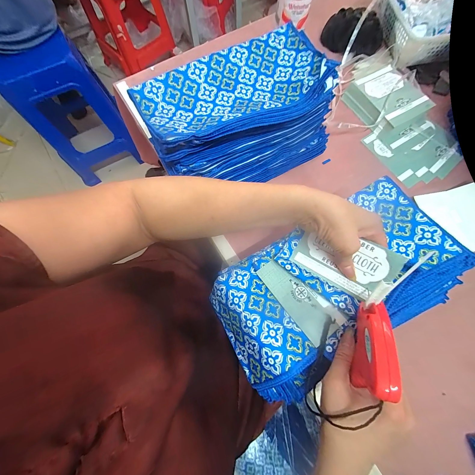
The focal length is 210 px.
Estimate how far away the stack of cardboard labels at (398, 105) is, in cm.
50.0
